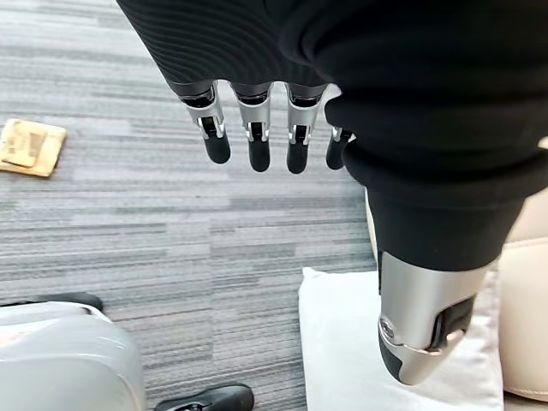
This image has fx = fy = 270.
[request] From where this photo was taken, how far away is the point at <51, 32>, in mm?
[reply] Its depth is about 631 mm.
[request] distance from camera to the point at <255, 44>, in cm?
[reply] The depth is 6.9 cm.
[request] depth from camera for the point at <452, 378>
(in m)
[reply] I'd estimate 0.309 m.
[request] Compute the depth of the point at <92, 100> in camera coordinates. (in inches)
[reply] 24.2 in from the camera.
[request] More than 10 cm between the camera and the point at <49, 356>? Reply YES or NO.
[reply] YES
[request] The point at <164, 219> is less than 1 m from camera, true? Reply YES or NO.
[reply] YES
